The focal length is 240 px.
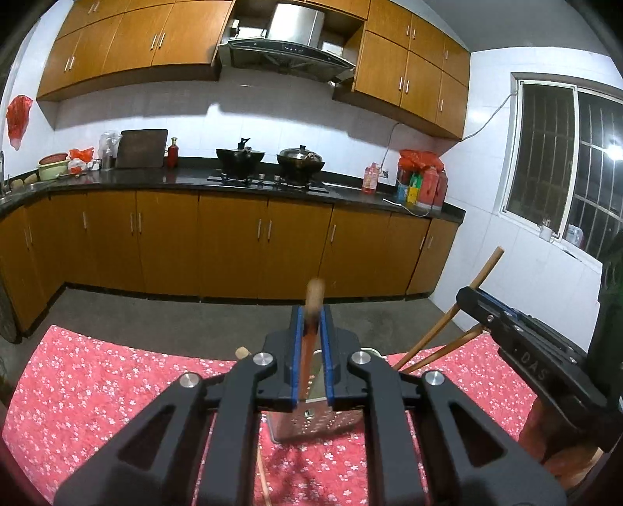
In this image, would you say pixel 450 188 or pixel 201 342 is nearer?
pixel 201 342

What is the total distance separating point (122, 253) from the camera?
110.1 cm

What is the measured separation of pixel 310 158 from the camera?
138.5cm

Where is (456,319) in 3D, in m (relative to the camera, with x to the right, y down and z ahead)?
(1.227, 0.551, 1.699)

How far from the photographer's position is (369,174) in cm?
181.8

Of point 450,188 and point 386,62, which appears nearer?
point 386,62

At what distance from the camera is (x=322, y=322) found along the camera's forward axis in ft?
0.345

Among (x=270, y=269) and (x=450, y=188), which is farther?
(x=450, y=188)

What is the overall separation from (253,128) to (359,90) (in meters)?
0.795

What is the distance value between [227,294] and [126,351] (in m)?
1.132

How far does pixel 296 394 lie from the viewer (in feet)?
0.226

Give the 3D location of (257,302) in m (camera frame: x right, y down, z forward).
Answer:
(-0.354, 0.324, 1.550)

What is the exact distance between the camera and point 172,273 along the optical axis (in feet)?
4.124

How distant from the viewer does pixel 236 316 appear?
1.373 meters

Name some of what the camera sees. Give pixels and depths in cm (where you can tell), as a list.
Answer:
- red floral tablecloth [97,389]
- dark counter [187,183]: 109.5 cm
- wooden chopstick [314,296]
- loose chopstick [263,481]
- window [565,164]
- perforated steel utensil holder [312,426]: 24.7 cm

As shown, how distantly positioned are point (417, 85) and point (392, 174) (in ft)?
2.793

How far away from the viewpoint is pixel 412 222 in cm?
155.3

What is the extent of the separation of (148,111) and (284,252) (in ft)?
4.883
